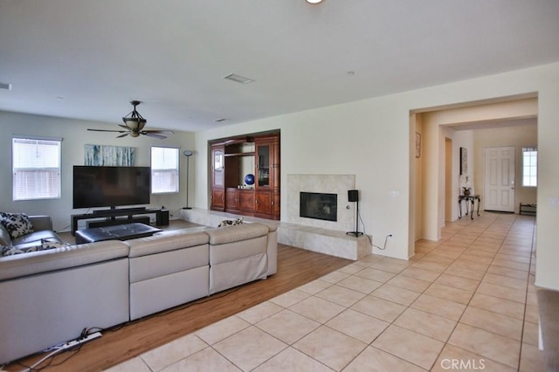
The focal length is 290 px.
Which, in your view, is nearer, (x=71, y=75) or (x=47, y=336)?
(x=47, y=336)

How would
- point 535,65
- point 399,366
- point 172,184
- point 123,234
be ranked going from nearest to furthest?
point 399,366
point 535,65
point 123,234
point 172,184

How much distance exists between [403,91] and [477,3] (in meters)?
2.46

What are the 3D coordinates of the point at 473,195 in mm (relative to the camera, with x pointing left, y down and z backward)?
(-6984, 330, -10430)

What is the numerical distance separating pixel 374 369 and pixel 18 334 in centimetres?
267

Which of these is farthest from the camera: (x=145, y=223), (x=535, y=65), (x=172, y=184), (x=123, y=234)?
(x=172, y=184)

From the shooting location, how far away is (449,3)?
225cm

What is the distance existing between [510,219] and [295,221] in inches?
273

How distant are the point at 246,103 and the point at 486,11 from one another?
3.95 metres

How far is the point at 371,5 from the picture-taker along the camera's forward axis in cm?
229

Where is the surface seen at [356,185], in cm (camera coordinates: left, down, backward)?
(-144, -1, -542)

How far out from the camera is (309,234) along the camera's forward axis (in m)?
5.55

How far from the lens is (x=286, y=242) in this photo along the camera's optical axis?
6.00 m

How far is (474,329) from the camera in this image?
2654 millimetres

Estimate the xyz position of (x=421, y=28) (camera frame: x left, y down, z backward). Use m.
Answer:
(-1.30, -1.44, -2.65)

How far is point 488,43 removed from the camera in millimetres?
2945

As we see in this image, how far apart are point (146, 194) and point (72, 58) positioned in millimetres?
4707

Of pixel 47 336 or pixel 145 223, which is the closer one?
pixel 47 336

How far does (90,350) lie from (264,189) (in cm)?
532

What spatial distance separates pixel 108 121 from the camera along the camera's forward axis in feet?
24.6

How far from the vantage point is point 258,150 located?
7.59 meters

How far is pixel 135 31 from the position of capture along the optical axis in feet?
8.87

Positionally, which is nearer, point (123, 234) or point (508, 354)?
point (508, 354)
